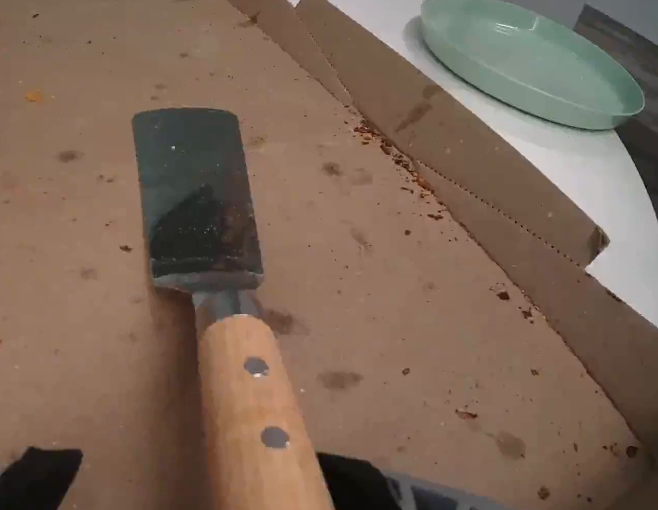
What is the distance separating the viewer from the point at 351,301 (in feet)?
0.661

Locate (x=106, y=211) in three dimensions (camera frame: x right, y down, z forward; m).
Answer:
(-0.092, -0.021, 0.201)

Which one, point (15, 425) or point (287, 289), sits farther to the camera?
point (287, 289)

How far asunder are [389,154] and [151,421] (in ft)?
0.632

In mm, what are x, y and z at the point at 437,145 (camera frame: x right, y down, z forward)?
(55, -55, 270)

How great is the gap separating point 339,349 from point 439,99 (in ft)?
0.497

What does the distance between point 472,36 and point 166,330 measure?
0.386 meters

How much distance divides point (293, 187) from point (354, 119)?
79mm

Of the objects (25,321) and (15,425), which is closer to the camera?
(15,425)

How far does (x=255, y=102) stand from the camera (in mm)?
288

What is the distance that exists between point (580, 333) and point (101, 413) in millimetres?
189

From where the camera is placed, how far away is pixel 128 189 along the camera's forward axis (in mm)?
213

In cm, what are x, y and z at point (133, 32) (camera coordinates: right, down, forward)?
(-12.4, -15.2, 32.1)

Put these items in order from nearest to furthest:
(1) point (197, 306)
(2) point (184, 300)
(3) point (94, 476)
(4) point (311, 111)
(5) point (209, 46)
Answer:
1. (3) point (94, 476)
2. (1) point (197, 306)
3. (2) point (184, 300)
4. (4) point (311, 111)
5. (5) point (209, 46)

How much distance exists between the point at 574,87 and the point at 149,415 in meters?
0.419

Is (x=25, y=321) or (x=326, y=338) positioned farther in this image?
(x=326, y=338)

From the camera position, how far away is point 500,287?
0.229 m

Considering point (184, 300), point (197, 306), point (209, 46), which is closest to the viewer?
point (197, 306)

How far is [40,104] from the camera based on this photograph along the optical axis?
0.802ft

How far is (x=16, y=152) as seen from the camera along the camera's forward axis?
0.697ft

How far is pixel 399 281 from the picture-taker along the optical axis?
21.6 cm

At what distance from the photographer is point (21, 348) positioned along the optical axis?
0.482ft

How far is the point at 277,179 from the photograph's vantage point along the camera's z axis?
0.243m
